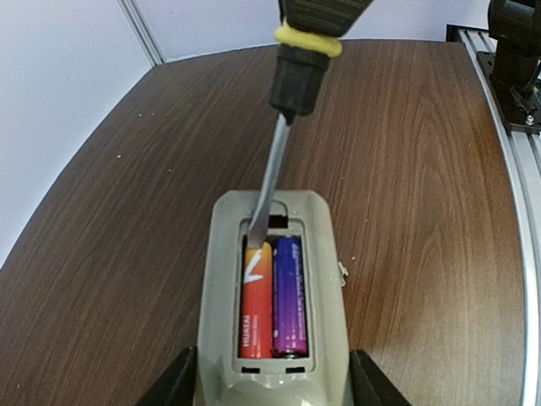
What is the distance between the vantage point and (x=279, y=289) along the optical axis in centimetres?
9.7

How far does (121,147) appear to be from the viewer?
1.556ft

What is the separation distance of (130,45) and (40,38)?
0.25m

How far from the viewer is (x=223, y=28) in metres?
0.62

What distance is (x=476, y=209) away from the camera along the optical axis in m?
0.24

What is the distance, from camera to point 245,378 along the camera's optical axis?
76mm

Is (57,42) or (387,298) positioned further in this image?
(57,42)

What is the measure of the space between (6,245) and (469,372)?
67.9cm

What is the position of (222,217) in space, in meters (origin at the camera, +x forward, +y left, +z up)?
(0.119, 0.019, -0.005)

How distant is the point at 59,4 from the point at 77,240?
511 millimetres

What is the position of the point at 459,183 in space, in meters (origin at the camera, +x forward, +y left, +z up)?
(0.262, -0.187, 0.020)

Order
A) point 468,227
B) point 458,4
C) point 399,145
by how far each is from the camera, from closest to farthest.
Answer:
point 468,227 < point 399,145 < point 458,4

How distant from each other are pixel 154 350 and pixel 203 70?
0.52 meters

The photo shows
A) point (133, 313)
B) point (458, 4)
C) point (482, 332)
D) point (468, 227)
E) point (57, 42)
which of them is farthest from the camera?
point (57, 42)

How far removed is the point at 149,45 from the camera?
68.5cm

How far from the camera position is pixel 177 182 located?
37.2 centimetres

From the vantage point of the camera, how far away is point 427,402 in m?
0.16

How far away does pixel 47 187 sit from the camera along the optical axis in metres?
0.50

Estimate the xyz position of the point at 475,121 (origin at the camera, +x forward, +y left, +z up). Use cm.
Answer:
(30.4, -24.8, 9.9)

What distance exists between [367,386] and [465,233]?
0.22 m

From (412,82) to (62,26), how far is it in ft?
2.22

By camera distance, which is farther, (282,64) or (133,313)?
(133,313)

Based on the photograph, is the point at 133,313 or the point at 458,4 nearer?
the point at 133,313
